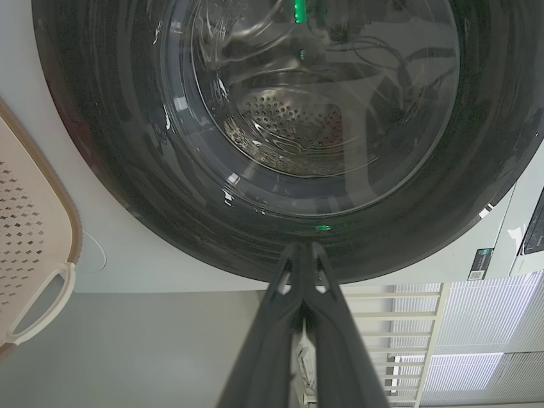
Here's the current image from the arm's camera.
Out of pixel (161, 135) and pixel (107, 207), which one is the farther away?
Pixel (107, 207).

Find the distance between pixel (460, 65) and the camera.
11.6 inches.

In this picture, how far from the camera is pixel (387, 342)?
81.2 inches.

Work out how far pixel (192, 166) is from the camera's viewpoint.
15.9 inches.

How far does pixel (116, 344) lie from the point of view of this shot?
28.9 inches.

